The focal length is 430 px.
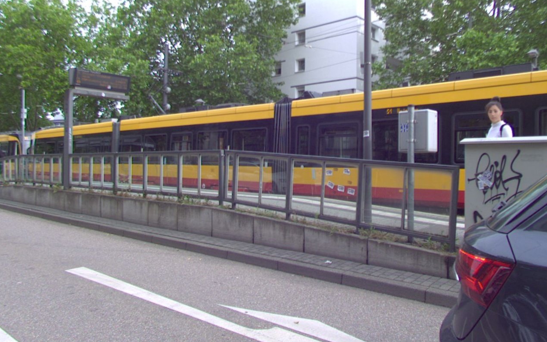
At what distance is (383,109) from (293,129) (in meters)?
3.14

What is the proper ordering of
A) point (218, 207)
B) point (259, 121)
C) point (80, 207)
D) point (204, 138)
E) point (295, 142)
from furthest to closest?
point (204, 138) > point (259, 121) > point (295, 142) > point (80, 207) > point (218, 207)

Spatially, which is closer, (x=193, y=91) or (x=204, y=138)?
(x=204, y=138)

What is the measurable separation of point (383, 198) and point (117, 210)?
6.71 meters

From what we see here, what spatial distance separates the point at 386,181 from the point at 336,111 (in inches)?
102

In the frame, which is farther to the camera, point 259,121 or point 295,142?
point 259,121

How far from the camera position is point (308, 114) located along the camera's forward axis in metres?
13.3

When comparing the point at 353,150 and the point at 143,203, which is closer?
the point at 143,203

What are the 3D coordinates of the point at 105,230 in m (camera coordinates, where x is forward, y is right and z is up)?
(8.79, -3.37, -1.15)

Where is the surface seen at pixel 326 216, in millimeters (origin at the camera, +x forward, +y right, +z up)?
(5855, 720, -600)

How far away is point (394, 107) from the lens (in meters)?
11.5

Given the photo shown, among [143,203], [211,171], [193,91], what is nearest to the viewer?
[143,203]

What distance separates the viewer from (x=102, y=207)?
990cm

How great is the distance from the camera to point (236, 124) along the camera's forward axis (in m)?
15.5

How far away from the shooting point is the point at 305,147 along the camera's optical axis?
14.4m

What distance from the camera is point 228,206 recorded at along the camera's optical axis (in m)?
7.23

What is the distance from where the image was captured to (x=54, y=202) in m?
11.7

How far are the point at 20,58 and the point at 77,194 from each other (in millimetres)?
38631

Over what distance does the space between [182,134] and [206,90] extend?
20456 mm

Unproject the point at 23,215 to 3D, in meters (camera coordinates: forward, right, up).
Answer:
(11.71, -6.66, -1.16)

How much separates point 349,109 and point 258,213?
6.55m

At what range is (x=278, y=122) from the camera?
563 inches

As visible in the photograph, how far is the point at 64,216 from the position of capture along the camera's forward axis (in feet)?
34.6
